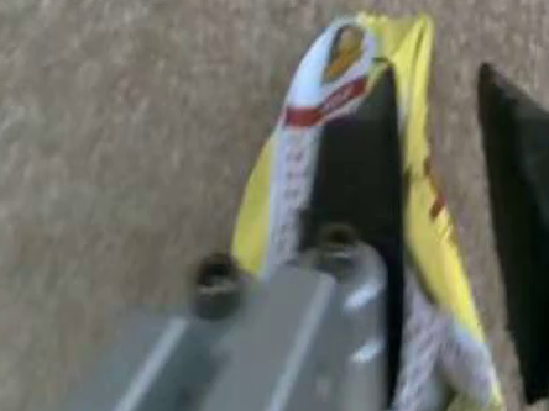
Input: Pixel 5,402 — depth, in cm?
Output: I'd say 16.1 cm.
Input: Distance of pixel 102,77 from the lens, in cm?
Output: About 18.4 cm.
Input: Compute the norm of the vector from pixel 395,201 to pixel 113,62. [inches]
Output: Around 4.6 in, point to point.
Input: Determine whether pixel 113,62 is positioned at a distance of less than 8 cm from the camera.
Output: No
